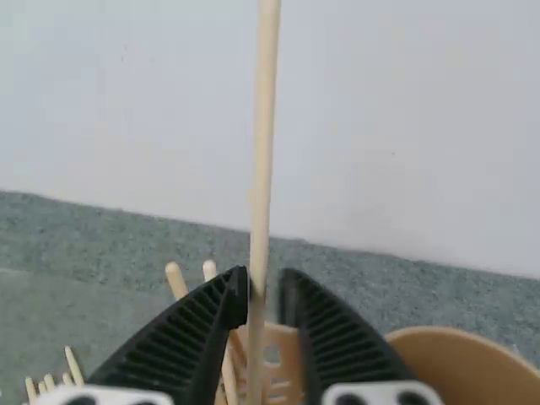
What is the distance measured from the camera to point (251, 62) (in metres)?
0.35

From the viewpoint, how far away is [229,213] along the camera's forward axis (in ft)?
1.49

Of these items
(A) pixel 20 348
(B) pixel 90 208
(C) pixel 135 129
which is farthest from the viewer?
(B) pixel 90 208

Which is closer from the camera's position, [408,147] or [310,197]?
[408,147]

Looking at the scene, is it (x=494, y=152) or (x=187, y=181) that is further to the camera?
(x=187, y=181)

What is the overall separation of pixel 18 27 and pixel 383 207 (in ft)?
1.34

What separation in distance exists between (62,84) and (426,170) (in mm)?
380

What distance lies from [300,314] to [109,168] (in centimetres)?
39.7

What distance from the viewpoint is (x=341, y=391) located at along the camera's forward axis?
72mm

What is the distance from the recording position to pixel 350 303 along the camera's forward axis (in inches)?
15.26

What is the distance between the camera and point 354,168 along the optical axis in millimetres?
398

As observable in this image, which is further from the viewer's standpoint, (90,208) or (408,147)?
(90,208)

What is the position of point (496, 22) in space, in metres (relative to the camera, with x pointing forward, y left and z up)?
(0.304, -0.175, 0.144)

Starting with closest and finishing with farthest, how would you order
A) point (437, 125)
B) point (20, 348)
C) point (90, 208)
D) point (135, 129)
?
point (20, 348) → point (437, 125) → point (135, 129) → point (90, 208)

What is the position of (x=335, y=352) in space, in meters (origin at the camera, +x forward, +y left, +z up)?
(0.086, -0.013, -0.034)

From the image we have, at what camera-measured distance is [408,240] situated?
0.45m

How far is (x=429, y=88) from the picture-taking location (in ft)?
1.12

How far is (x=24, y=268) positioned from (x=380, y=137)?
368 mm

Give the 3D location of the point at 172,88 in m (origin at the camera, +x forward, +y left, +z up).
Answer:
(0.373, 0.103, 0.112)

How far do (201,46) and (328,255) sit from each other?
256 mm

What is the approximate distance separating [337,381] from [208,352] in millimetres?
31

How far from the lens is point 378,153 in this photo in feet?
1.26

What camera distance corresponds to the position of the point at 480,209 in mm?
409
